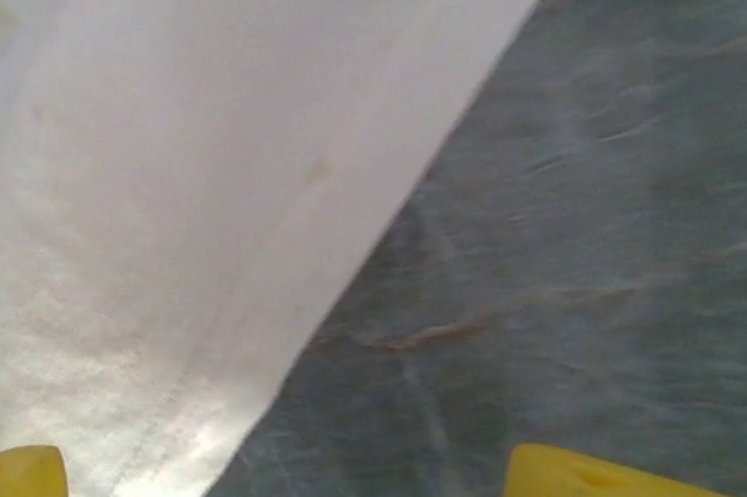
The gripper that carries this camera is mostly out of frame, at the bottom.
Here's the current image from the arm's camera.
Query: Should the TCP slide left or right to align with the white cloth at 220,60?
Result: Left.
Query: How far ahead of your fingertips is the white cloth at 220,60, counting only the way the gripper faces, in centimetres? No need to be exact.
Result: 8 centimetres.
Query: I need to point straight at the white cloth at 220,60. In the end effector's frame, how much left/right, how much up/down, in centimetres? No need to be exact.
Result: 2 centimetres left, 4 centimetres up.
